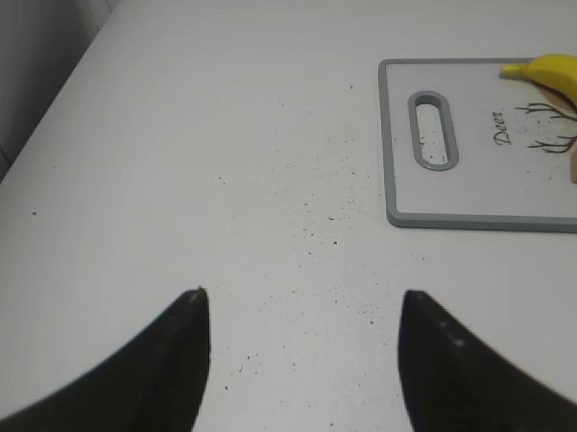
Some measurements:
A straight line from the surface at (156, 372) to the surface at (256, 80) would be 0.47m long.
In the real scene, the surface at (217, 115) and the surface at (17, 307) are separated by 0.25m, point to point.
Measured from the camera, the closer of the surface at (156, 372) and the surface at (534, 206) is the surface at (156, 372).
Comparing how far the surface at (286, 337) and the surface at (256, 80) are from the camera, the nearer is the surface at (286, 337).
